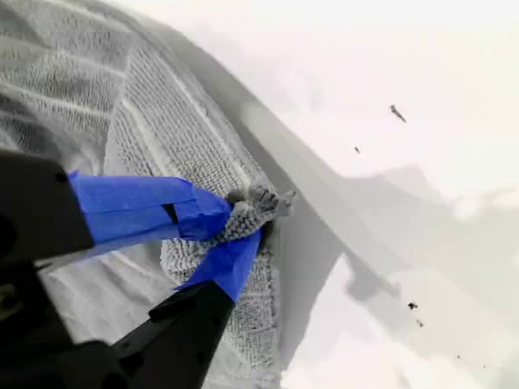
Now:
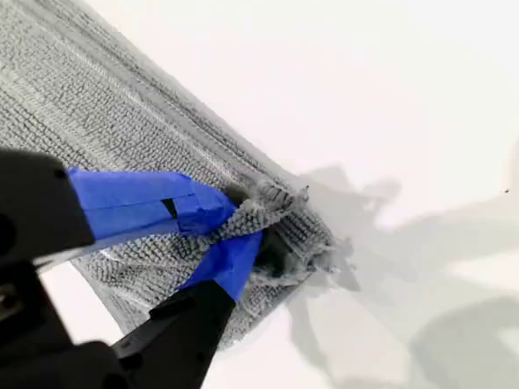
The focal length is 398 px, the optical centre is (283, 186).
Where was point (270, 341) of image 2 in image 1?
out of view
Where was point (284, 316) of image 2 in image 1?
out of view
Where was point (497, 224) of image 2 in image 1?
out of view
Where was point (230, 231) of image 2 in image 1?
moved
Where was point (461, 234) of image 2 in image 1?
out of view
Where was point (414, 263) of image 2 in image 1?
out of view
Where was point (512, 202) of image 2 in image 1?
out of view
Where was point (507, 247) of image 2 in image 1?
out of view
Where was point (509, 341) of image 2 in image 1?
out of view
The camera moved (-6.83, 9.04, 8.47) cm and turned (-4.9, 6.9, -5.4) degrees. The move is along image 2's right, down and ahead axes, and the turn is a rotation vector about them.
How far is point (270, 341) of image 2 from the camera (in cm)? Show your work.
Match in image 1: out of view, so can't triangulate
Depth by eye ≈ 19.4 cm
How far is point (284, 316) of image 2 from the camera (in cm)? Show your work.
Match in image 1: out of view, so can't triangulate
Depth by eye ≈ 18.7 cm
